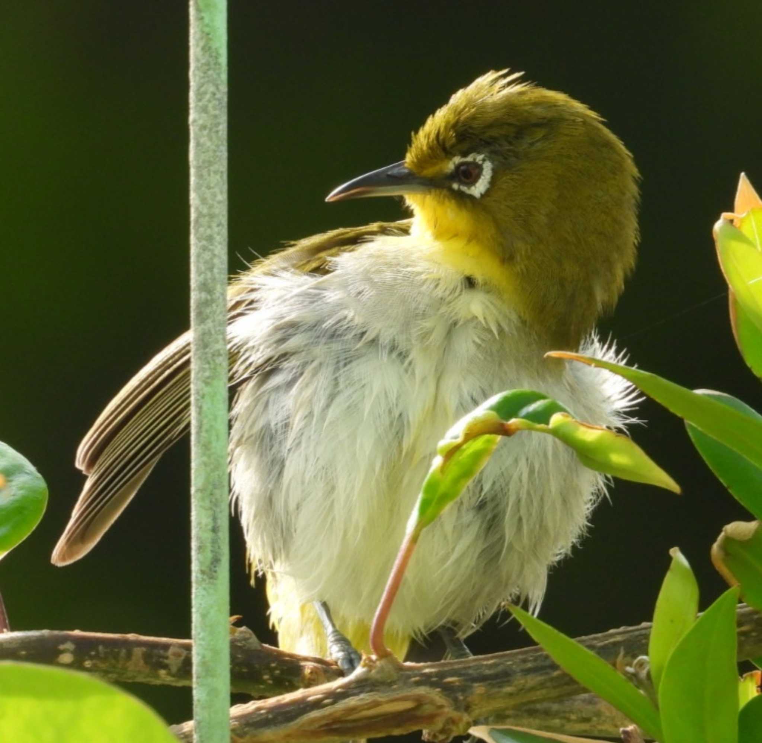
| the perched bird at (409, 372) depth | 19.9 cm |
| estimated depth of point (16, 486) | 12.7 cm |
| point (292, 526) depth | 20.8 cm |
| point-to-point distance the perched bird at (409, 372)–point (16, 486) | 7.8 cm |
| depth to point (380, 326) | 20.1 cm |
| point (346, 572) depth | 20.9 cm |
